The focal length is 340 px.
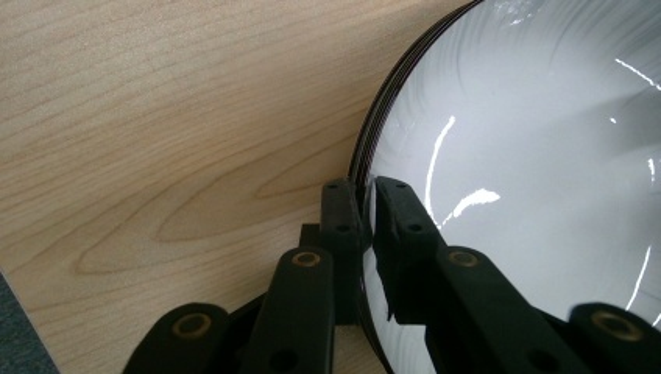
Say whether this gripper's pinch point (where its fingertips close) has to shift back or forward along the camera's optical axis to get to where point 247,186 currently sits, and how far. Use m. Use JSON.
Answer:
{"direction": "forward", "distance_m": 0.021}

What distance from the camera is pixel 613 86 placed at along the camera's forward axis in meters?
0.15

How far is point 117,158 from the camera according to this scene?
12.2 centimetres

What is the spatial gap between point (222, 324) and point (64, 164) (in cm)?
10.1

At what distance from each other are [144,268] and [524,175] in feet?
0.52

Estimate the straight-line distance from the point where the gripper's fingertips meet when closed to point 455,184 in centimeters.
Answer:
4.5

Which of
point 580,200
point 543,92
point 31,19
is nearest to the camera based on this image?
point 31,19

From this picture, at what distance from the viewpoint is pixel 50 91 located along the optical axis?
0.379 feet

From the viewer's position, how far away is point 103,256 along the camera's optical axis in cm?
12.2

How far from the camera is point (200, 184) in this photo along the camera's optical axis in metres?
0.13

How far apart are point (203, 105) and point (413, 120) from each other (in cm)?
7.9

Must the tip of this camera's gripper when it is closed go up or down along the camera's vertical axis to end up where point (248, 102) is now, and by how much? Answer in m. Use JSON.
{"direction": "up", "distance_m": 0.041}

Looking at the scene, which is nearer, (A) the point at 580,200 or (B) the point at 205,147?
(B) the point at 205,147

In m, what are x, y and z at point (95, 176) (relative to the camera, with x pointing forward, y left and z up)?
(0.120, 0.084, 0.004)

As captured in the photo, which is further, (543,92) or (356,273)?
(543,92)

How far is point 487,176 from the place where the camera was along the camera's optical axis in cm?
13.9

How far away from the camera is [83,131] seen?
118 millimetres

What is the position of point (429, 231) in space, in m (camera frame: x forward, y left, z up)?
(0.075, -0.022, -0.010)

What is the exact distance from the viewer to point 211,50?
0.13m

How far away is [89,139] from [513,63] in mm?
157

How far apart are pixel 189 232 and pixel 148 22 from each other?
0.259 feet

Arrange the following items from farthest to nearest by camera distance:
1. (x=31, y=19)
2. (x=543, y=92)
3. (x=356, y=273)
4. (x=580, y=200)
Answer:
(x=580, y=200), (x=543, y=92), (x=31, y=19), (x=356, y=273)

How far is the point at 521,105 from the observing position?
0.446 feet

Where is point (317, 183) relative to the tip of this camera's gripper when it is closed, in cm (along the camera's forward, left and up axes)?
(2.9, 1.6, 1.0)

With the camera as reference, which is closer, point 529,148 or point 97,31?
point 97,31

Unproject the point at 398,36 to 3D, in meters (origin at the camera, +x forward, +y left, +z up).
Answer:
(0.149, -0.030, 0.067)
